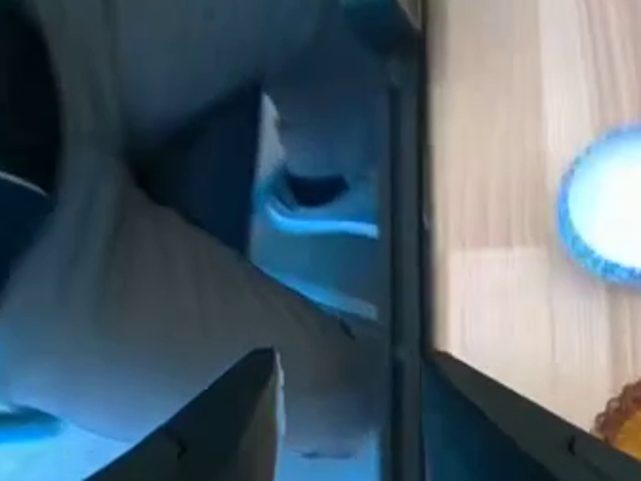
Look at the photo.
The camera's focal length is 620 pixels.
the spot at (x=210, y=422) camera depth:
74 mm
deeper of the spot at (x=561, y=396) and the spot at (x=231, y=294):
the spot at (x=231, y=294)
the spot at (x=432, y=151) observed depth:
305 mm
the spot at (x=71, y=149) z distance from camera:
623 mm
